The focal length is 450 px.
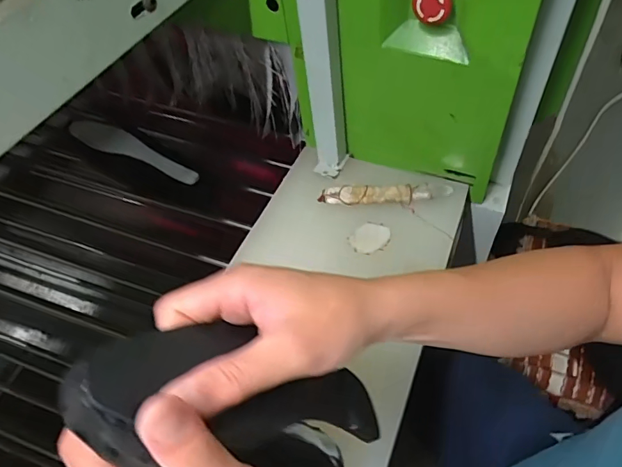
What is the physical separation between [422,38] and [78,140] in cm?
49.3

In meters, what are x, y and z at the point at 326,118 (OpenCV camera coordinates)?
(0.022, -0.141, 0.560)

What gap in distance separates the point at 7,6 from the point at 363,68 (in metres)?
0.344

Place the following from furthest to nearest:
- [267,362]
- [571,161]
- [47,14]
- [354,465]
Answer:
[571,161] → [354,465] → [47,14] → [267,362]

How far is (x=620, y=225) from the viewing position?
67.86 inches

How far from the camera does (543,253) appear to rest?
1.216 ft

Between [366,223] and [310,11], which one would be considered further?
[366,223]

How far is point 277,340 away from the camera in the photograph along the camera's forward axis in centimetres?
24.6

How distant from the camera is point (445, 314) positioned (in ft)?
0.997

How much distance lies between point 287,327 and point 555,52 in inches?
16.60

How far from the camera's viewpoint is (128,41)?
1.239 feet

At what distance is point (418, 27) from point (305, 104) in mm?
179

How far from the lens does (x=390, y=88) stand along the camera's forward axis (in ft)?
1.801

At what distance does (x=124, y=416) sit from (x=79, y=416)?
0.017 metres

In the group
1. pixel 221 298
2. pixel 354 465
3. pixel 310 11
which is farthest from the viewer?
pixel 310 11

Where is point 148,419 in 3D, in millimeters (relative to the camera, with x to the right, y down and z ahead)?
(-68, 79, 202)

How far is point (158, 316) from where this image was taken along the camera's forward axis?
0.265 m

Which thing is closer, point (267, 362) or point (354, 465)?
point (267, 362)

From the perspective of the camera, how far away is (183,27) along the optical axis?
60.3 centimetres

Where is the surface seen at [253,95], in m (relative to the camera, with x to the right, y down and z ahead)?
(-0.076, -0.192, 0.653)

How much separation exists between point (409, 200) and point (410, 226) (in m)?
0.039

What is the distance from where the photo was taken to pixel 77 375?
219 millimetres

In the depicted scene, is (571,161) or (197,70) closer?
(197,70)
